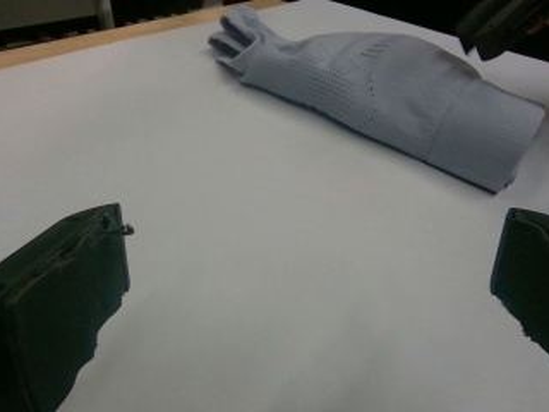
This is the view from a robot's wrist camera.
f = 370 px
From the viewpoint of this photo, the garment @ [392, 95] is 29.3 centimeters away.
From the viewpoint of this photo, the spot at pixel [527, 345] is 17.5 centimeters away.
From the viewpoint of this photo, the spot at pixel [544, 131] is 34.7 centimeters away.
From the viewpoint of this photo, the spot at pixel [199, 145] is 27.8 centimeters away.
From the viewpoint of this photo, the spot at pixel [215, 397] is 14.7 centimeters away.
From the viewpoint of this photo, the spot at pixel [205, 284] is 18.7 centimeters away.
